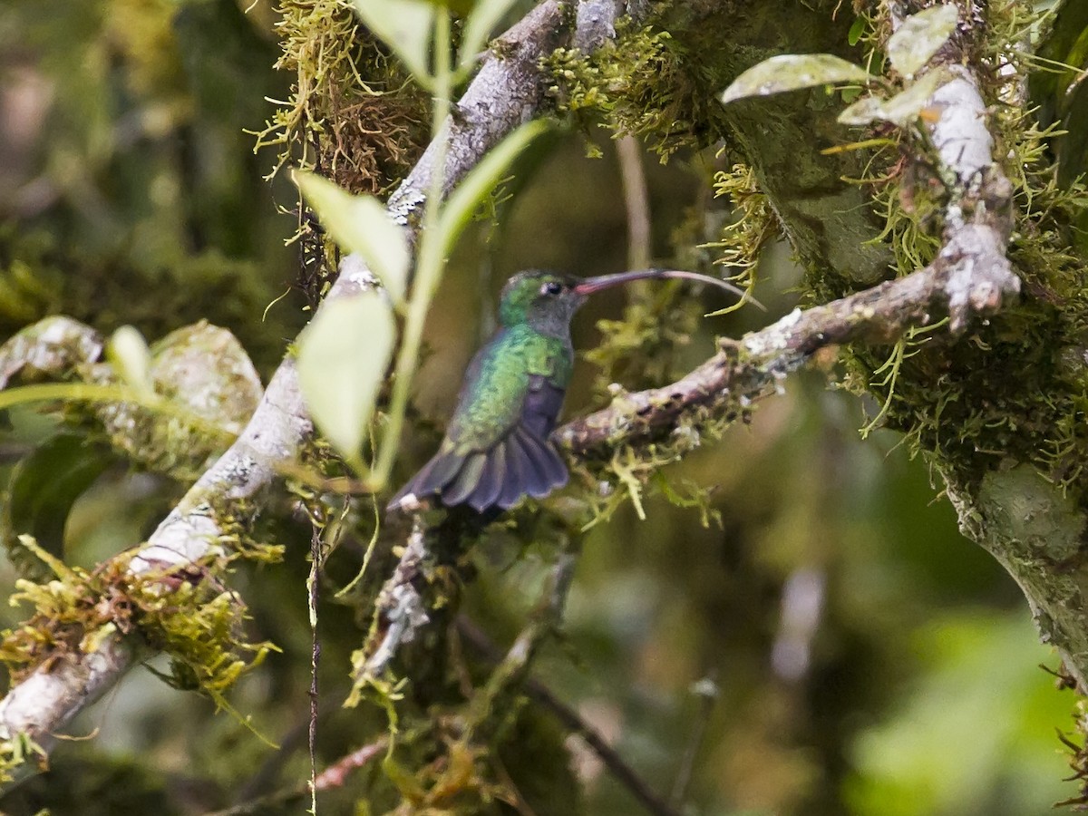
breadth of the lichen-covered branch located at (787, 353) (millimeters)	9
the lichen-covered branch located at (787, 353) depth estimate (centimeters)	29.8
